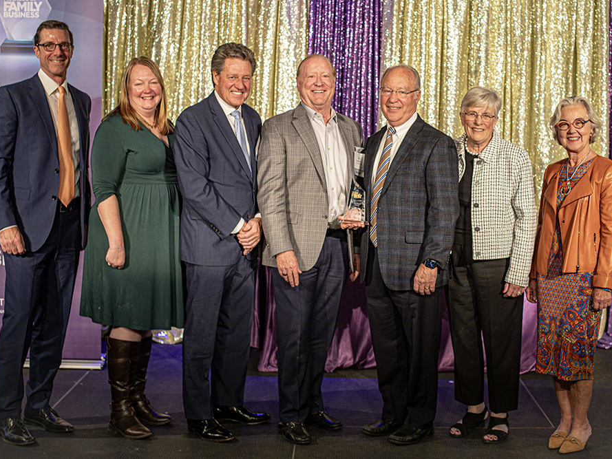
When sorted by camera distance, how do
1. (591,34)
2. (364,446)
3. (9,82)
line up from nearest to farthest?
1. (364,446)
2. (9,82)
3. (591,34)

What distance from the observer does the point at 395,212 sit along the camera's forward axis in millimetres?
2702

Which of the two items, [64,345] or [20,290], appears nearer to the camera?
[20,290]

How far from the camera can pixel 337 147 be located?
112 inches

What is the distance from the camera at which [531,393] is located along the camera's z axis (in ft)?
11.6

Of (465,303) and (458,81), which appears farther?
(458,81)

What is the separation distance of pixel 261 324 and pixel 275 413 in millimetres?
1148

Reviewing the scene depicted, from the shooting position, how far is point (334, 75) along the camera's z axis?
2803 millimetres

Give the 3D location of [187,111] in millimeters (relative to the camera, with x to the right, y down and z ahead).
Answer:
(-548, -549, 2766)

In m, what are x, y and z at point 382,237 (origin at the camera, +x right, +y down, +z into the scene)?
(0.35, 0.04, 2.72)

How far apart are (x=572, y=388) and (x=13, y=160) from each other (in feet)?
9.27

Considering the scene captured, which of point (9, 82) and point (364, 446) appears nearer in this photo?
point (364, 446)

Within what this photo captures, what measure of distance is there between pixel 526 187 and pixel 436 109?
194cm

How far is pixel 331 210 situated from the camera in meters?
2.77

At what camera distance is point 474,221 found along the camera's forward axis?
276cm

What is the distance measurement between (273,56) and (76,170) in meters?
2.11

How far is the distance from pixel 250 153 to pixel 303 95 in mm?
370

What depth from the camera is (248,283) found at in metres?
2.89

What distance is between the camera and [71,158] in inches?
115

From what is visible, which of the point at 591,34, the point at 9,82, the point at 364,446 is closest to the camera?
the point at 364,446

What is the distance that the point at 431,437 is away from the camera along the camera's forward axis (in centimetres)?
287

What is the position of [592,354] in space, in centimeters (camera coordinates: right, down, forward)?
(130, 57, 268)

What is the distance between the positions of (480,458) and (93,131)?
293 centimetres
